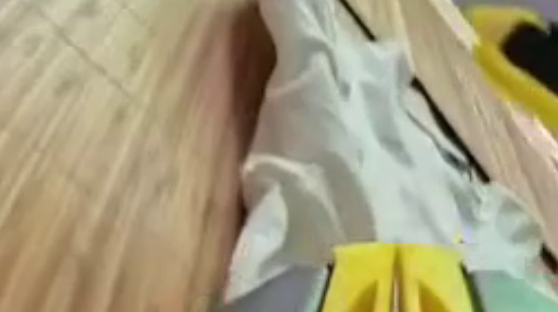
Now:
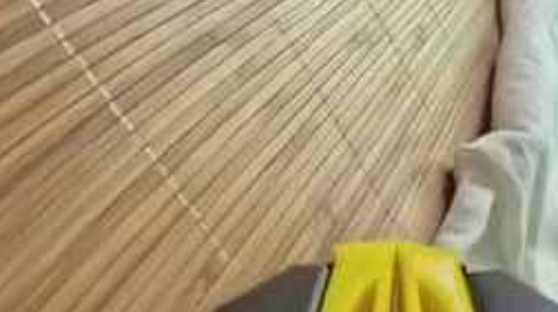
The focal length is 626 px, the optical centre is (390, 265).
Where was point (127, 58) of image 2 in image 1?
out of view
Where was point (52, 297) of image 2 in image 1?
out of view
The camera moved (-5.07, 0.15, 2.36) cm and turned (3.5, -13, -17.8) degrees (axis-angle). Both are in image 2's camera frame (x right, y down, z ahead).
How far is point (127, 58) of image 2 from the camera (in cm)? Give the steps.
Match in image 1: out of view, so can't triangulate
Depth by eye ~ 18.7 cm
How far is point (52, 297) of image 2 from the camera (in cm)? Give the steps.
Match in image 1: out of view, so can't triangulate
Depth by eye ~ 15.0 cm
